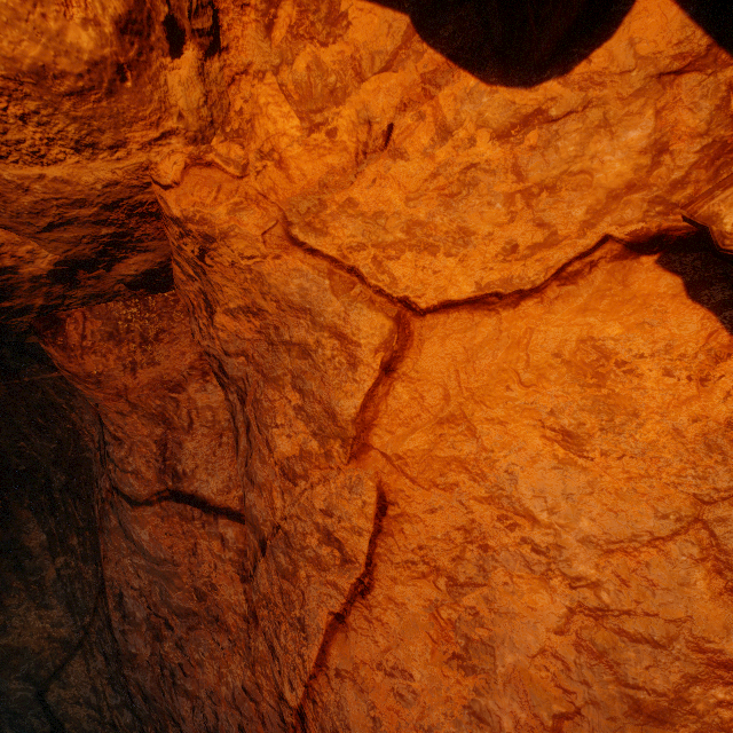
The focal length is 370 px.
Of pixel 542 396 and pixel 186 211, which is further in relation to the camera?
pixel 186 211

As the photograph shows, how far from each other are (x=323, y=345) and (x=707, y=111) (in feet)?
4.54

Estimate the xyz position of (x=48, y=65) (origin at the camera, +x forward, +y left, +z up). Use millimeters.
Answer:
(986, 855, 809)

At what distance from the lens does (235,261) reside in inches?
57.7

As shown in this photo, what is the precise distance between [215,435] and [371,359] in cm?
113

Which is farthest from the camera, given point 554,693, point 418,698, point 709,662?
point 418,698

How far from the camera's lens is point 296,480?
5.17ft

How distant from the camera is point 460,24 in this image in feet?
4.06

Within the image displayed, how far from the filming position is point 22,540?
2.86 m

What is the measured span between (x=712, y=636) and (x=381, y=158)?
1876 mm

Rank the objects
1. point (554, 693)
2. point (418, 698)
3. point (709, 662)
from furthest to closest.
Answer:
1. point (418, 698)
2. point (554, 693)
3. point (709, 662)

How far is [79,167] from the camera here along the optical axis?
123 centimetres

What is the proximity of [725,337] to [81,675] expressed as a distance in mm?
4350

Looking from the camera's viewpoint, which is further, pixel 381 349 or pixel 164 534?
pixel 164 534

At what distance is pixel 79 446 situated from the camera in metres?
2.60

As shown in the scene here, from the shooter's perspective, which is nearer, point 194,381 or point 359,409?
point 359,409

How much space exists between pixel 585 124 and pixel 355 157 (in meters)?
0.81

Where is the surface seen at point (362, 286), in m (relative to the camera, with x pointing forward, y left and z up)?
(1.38, 0.02, 0.30)

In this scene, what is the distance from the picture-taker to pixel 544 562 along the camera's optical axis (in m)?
1.19

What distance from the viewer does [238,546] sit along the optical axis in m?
1.83

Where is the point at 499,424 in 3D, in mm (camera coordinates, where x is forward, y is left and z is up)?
(1248, -454, -197)

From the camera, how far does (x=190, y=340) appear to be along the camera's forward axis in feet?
6.60

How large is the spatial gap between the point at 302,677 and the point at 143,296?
1.96 m
